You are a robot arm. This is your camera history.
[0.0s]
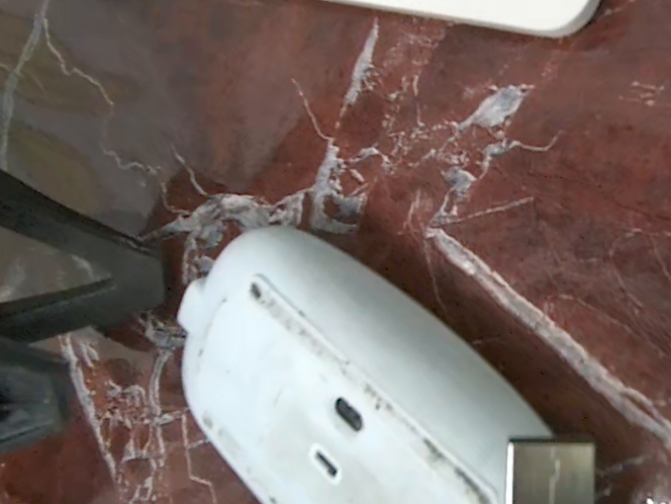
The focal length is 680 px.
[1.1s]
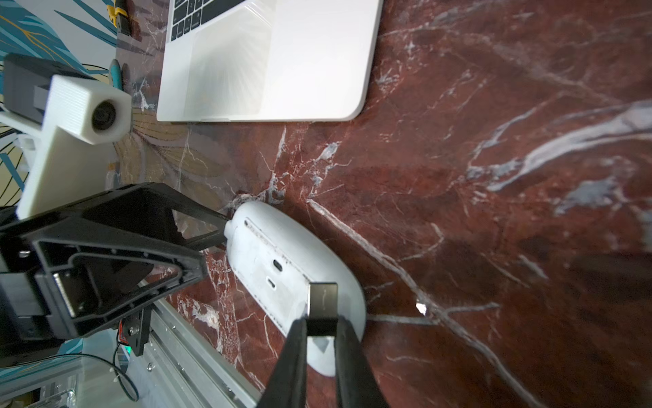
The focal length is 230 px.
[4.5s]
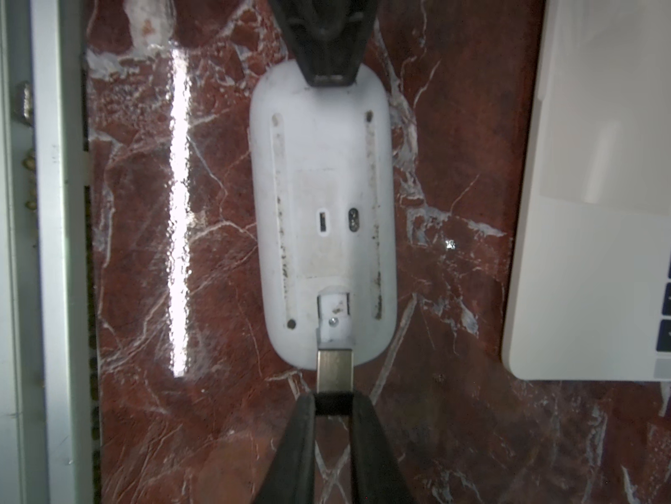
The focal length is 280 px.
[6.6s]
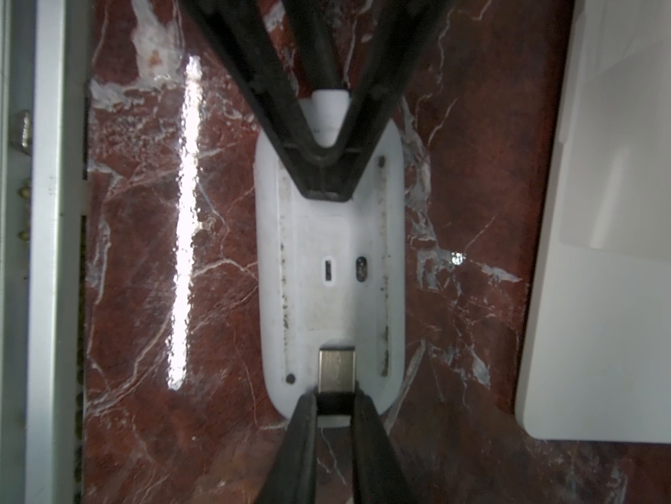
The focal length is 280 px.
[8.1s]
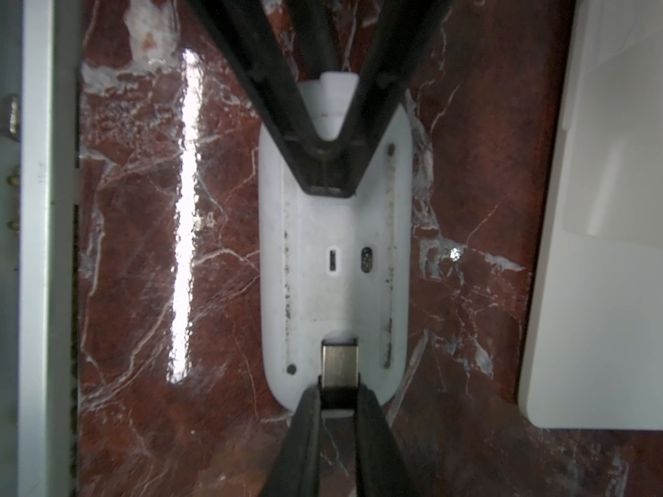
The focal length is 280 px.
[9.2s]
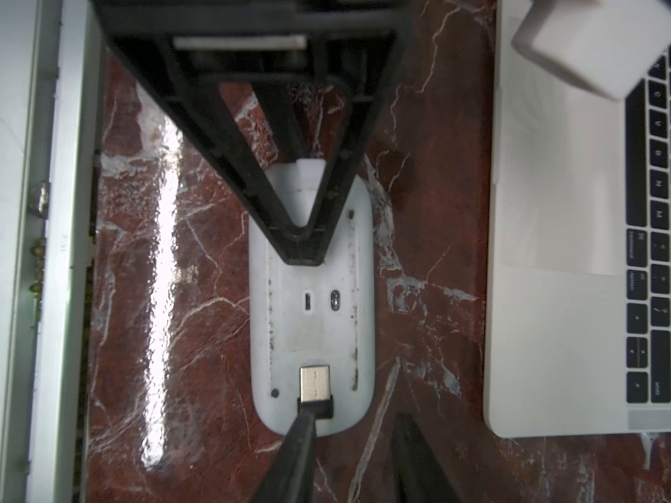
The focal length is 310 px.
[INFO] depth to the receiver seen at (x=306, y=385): 12.9 centimetres.
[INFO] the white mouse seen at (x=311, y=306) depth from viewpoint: 13.1 centimetres.
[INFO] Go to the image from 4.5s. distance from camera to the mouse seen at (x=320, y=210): 10.2 centimetres.
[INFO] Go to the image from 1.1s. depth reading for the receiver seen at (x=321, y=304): 9.3 centimetres.
